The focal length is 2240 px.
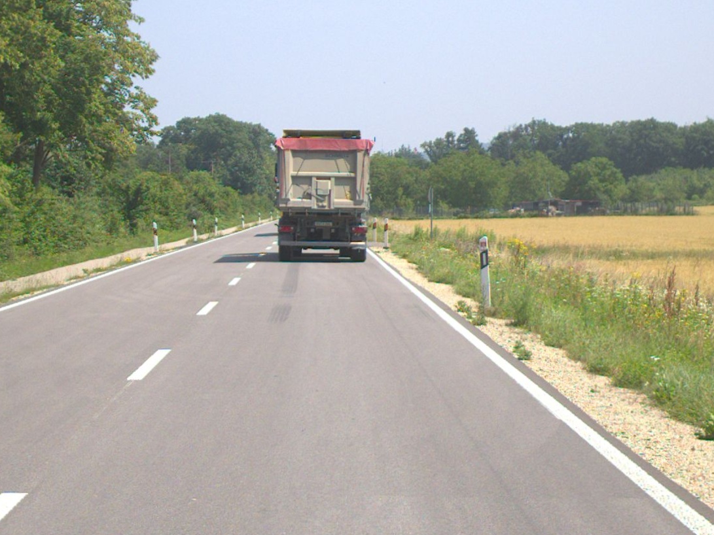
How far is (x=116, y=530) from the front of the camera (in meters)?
10.6

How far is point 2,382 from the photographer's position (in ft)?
64.8

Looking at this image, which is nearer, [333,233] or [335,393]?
[335,393]

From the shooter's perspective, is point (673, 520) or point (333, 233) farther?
point (333, 233)

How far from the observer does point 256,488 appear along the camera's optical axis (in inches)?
482

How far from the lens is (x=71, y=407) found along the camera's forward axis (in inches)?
683

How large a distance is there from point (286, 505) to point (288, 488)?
654 millimetres

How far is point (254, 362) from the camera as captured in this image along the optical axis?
22.0 meters

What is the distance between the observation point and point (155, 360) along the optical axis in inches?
873

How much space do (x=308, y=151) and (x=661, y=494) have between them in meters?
48.9

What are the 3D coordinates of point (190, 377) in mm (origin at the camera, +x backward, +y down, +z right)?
(-19939, 967, -1484)

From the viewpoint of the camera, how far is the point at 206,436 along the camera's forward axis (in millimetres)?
14964

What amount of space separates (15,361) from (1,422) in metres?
6.66

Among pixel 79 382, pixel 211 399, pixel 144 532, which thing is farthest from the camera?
pixel 79 382

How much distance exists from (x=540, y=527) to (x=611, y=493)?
51.5 inches

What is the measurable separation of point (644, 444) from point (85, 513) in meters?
5.06

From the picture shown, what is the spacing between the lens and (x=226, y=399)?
17800 mm

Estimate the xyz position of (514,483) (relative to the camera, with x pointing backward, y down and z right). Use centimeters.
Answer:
(-1258, 120, 88)

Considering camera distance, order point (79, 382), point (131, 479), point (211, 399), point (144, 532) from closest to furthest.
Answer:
point (144, 532), point (131, 479), point (211, 399), point (79, 382)

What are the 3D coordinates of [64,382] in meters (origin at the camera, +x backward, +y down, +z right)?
(-19.55, 1.00, -2.56)

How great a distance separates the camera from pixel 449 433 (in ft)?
50.2

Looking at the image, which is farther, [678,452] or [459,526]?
[678,452]

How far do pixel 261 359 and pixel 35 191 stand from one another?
51.3m
